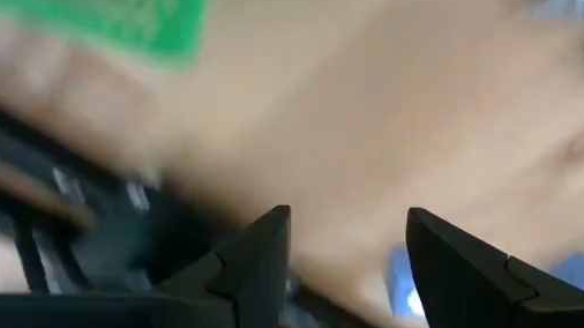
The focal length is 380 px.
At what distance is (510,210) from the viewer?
24.9 cm

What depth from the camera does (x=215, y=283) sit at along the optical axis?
63mm

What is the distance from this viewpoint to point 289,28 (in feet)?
0.590

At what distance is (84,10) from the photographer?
13.0cm

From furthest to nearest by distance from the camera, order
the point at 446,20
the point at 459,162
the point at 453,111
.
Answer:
the point at 459,162, the point at 453,111, the point at 446,20

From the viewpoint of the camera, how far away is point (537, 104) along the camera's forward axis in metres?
0.203

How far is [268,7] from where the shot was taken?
0.175 meters

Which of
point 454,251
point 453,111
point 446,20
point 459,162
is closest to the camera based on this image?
point 454,251

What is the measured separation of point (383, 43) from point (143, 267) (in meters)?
0.187

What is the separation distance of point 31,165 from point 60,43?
2.80 inches

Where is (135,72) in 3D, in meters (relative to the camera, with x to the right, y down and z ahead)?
(-0.079, -0.047, 0.193)

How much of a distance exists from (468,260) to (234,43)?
15.1cm

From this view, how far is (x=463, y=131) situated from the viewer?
0.698 feet

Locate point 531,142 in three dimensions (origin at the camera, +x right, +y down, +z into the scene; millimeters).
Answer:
(145, -13, 217)

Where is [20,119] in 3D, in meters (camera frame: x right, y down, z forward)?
(-0.146, -0.024, 0.208)

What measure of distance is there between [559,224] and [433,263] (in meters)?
0.236

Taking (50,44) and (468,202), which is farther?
(468,202)

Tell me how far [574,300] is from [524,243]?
0.825ft

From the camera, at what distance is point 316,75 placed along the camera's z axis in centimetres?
19.4

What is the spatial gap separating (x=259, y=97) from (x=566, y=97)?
6.78 inches

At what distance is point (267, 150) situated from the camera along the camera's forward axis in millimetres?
221

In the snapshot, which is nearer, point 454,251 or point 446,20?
point 454,251

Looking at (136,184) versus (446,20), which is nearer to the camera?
(446,20)
